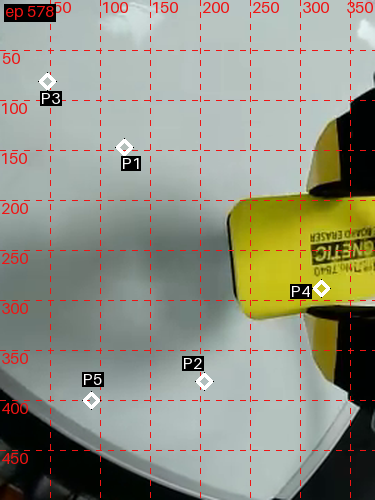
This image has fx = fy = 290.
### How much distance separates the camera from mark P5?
Approx. 16.8 cm.

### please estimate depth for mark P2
Approx. 17.2 cm.

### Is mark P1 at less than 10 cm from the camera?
No.

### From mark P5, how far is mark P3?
Approx. 24.4 cm.

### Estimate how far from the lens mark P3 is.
Approx. 18.7 cm.

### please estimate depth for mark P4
Approx. 9.8 cm.

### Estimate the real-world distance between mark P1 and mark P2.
Approx. 16.2 cm.

